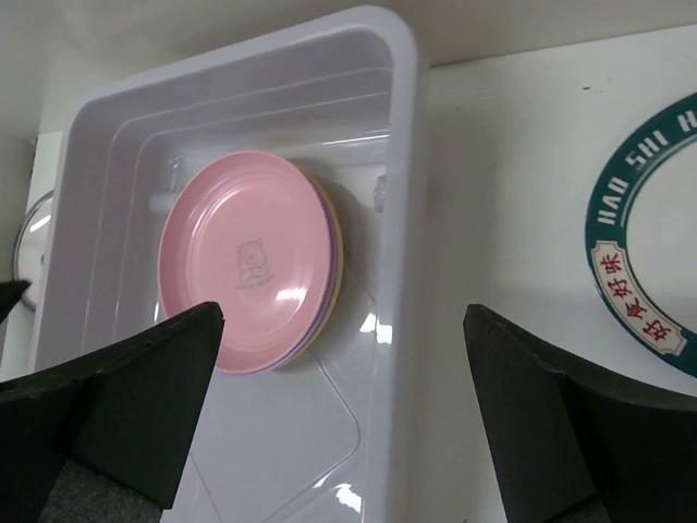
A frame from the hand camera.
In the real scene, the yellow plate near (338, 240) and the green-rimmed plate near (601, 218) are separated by 18.5 centimetres, point to point.
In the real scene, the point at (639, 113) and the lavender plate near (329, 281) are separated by 24.3 centimetres, point to point.
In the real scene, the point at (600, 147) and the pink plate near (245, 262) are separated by 30.1 centimetres, point to point.
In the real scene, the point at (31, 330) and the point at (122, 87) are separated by 45.4 centimetres, point to point.
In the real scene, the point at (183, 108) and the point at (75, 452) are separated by 39.1 centimetres, point to point.
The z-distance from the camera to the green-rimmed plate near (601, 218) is 27.1 centimetres.
